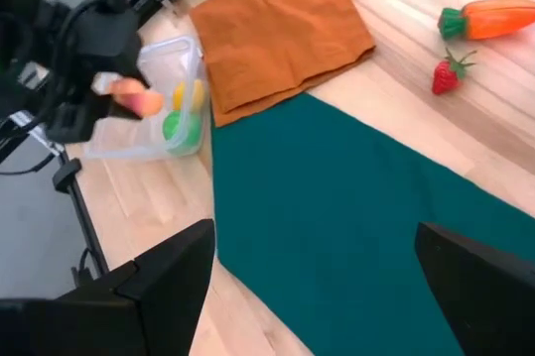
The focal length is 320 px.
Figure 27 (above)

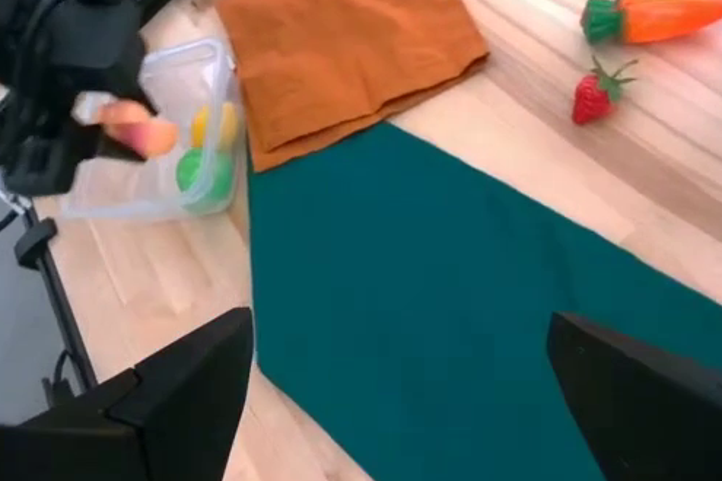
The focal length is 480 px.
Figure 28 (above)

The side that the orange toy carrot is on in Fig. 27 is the right.
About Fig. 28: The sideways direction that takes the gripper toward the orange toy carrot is right.
